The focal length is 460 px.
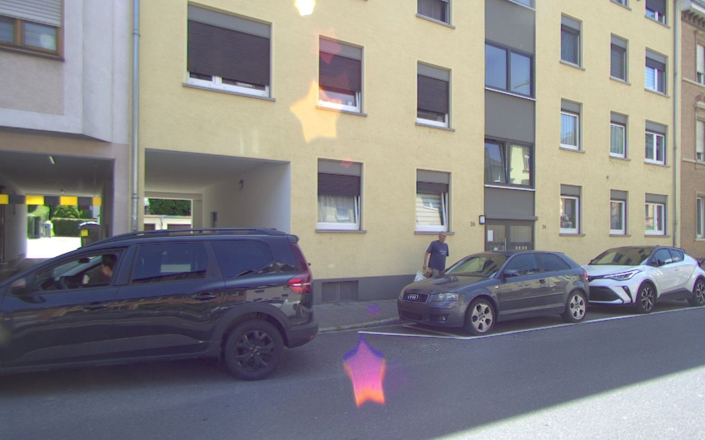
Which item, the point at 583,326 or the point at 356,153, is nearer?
the point at 583,326

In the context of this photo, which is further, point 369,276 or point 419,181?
point 419,181

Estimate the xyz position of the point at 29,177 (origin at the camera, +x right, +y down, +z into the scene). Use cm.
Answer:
(-1027, -130, 1468)

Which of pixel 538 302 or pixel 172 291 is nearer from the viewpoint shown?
pixel 172 291

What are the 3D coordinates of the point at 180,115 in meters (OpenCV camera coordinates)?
(-3.39, -1.97, 9.06)

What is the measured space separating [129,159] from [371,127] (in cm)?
553

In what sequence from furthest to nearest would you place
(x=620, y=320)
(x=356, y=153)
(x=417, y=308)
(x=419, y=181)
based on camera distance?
(x=419, y=181) → (x=356, y=153) → (x=620, y=320) → (x=417, y=308)

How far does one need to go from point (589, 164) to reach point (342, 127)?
33.0ft

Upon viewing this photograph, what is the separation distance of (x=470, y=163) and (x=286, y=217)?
5827 mm

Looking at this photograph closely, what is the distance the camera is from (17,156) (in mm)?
10770

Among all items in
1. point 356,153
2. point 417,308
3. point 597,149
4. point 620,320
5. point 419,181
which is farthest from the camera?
point 597,149

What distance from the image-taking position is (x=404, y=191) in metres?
11.9

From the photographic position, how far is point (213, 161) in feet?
39.1

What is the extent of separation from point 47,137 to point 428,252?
8.17 meters

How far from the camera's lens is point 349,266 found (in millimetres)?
10951

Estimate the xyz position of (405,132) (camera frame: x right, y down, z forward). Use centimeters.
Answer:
(140, -220, 1193)

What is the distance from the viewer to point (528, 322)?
8532mm

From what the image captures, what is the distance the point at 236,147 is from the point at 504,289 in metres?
5.98

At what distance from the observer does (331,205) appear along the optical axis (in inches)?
438

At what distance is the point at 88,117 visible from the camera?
797 cm

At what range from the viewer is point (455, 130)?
1285 cm

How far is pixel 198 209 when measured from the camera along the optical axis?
19.7m

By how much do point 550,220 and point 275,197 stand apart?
30.5ft
